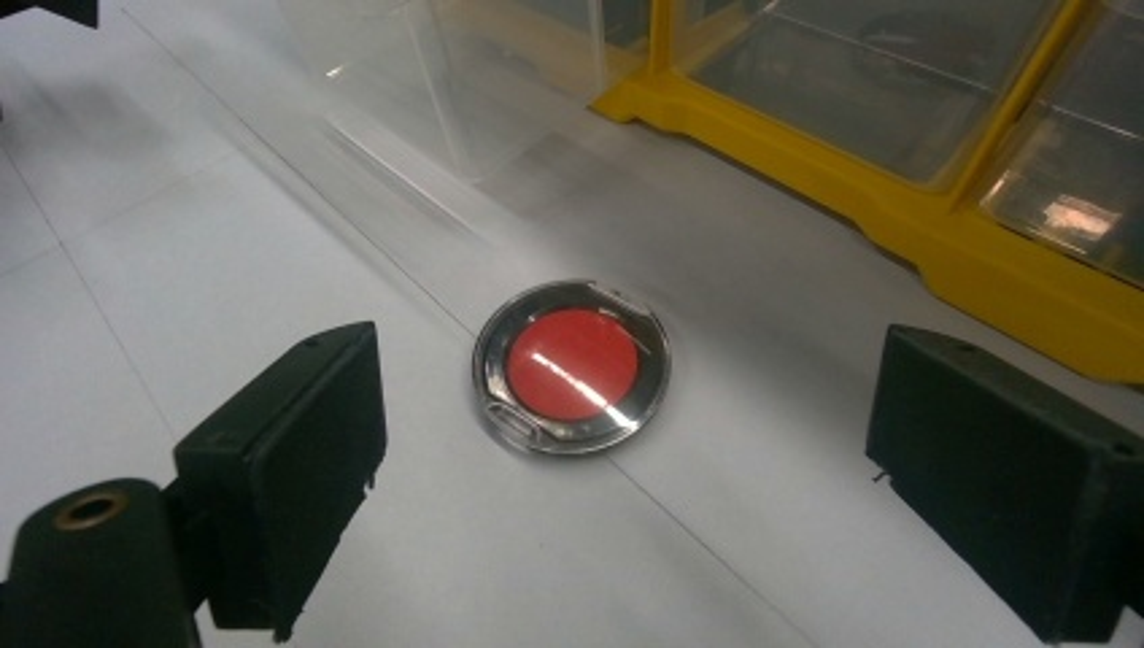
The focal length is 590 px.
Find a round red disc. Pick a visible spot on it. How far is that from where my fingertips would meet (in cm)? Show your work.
Where the fingertips would meet: pixel (617, 357), depth ≈ 11.2 cm
Round red disc: pixel (573, 363), depth ≈ 18.3 cm
Ahead = object depth - fingertip depth = 18.3 - 11.2 = 7.1 cm
Right of the fingertips ≈ -0.8 cm
Down from the fingertips ≈ 0.6 cm
Total distance = √(ahead² + right² + down²) = √(7.1² + (-0.8)² + 0.6²) = 7.2 cm
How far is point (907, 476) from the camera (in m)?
0.086
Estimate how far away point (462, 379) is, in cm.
19.3
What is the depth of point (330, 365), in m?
0.076
